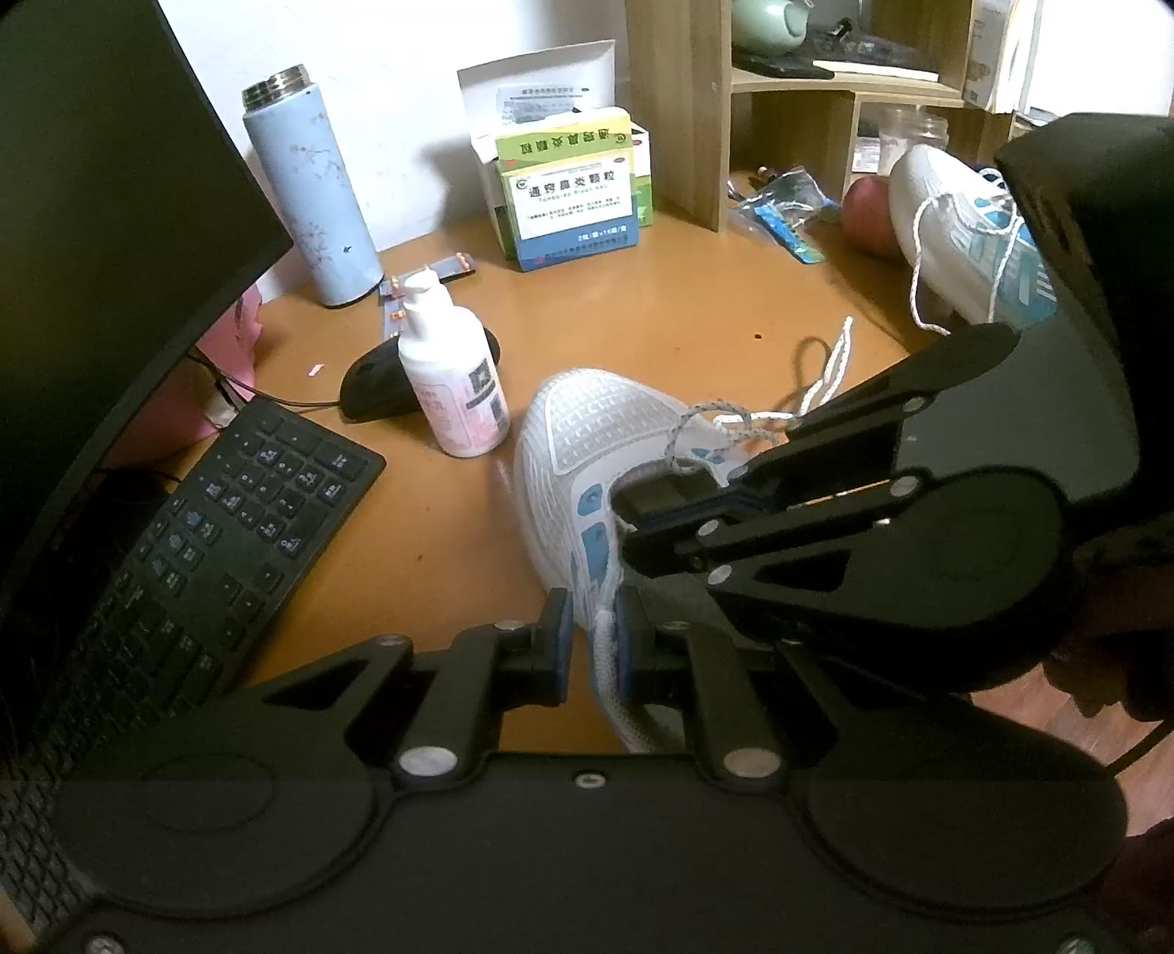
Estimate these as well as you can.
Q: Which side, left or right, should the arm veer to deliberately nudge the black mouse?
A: left
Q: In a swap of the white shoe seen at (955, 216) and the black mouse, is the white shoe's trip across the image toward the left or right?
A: left
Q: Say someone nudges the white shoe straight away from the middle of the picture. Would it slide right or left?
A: right
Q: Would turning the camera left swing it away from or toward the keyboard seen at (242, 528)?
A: toward
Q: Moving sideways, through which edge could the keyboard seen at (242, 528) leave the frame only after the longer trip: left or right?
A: right
